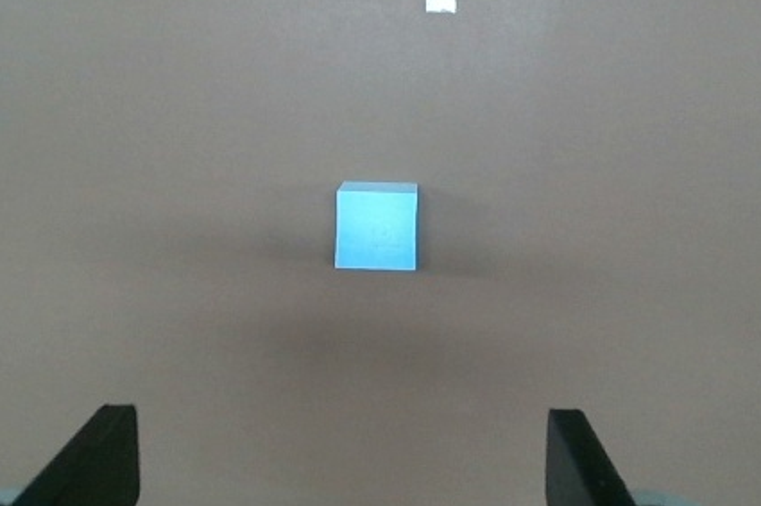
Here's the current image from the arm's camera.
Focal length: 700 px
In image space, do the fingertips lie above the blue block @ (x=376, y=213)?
No.
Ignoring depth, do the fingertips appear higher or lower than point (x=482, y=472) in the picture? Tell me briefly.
In the picture, the fingertips appear higher than point (x=482, y=472).
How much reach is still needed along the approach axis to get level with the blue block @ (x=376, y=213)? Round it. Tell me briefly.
To be level with the blue block @ (x=376, y=213), the gripper must still advance 0.36 meters.
